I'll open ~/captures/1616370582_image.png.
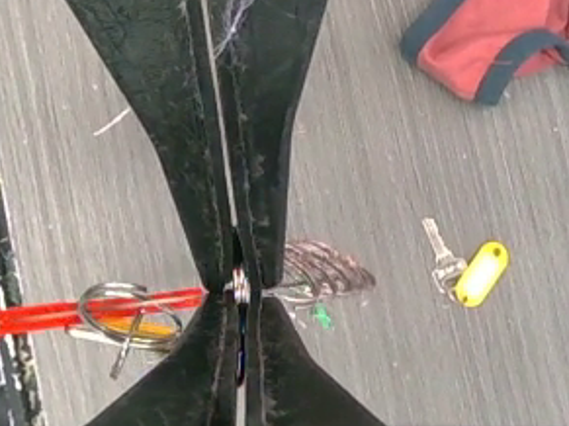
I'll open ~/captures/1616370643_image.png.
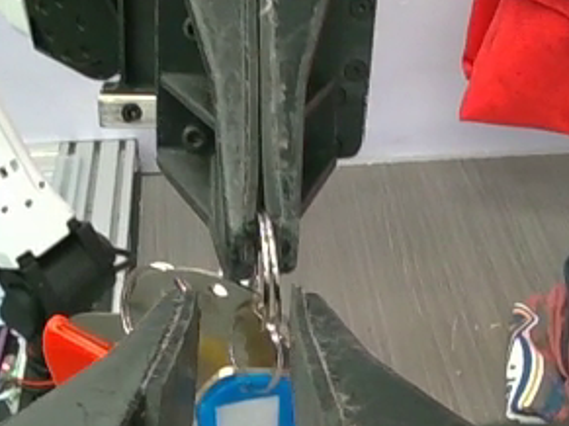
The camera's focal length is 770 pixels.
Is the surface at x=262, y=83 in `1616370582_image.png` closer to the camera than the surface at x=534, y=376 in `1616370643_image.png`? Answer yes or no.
yes

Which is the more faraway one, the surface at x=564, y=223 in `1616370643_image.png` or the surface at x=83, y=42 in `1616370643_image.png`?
the surface at x=564, y=223 in `1616370643_image.png`

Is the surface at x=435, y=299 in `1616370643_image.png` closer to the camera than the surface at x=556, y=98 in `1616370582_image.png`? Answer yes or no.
no

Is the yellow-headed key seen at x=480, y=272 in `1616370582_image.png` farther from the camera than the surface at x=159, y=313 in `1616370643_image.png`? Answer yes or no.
yes

